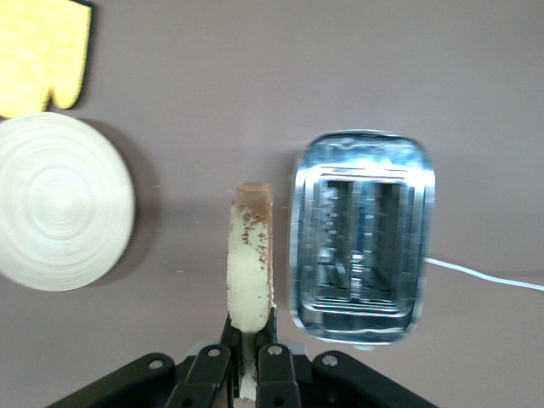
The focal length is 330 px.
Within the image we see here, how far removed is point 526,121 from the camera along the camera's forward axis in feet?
1.673

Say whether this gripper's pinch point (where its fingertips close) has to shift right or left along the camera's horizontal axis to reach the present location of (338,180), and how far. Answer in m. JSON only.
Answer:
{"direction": "right", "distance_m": 0.083}

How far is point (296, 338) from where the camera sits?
571 mm

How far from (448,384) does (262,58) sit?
633mm

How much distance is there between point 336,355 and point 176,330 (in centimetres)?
54.6

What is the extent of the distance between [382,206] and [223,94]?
313 millimetres

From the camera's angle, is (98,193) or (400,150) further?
(98,193)

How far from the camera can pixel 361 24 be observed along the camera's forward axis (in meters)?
0.518

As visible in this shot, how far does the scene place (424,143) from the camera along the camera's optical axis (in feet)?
1.724

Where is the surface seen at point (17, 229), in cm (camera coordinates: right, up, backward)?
(-45.6, -4.4, -57.9)

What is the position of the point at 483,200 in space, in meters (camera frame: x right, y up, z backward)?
(0.337, 0.008, -0.525)

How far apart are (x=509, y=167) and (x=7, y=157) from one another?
2.728ft

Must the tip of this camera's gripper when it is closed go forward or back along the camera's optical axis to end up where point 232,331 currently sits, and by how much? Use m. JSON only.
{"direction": "back", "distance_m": 0.027}

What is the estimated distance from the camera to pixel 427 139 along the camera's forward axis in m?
0.525

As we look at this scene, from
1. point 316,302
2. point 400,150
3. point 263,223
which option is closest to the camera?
point 263,223

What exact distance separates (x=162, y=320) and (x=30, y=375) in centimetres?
28.8

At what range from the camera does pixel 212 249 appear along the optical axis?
22.49 inches

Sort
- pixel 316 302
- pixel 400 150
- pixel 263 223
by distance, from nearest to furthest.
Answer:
pixel 263 223 < pixel 400 150 < pixel 316 302

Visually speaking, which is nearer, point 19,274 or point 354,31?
point 354,31

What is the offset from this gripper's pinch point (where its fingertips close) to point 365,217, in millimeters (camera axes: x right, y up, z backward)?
(115, 46, -213)

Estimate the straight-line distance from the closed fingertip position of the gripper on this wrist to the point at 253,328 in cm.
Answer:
3.5

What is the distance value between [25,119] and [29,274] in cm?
26.7

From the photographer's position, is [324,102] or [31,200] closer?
[324,102]

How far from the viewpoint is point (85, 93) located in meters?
0.567

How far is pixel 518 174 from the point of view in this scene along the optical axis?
0.517m

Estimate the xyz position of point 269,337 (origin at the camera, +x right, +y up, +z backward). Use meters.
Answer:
(-0.002, -0.053, -0.130)

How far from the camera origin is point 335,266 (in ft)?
1.641
